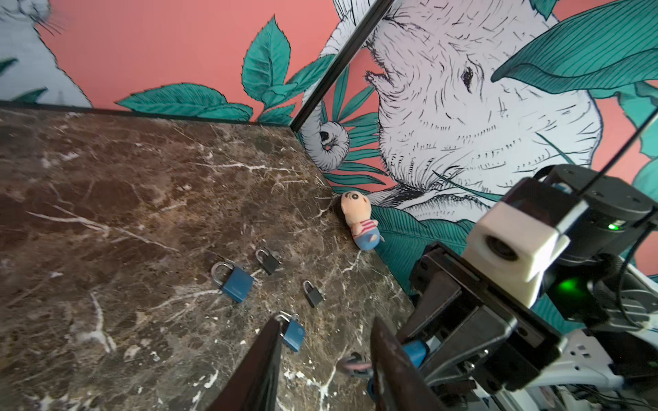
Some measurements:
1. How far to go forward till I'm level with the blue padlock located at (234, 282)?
Approx. 22.4 cm.
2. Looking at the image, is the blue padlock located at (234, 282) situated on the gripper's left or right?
Left.
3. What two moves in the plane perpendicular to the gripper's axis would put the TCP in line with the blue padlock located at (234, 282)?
14.2 cm to the left; 20.1 cm down.
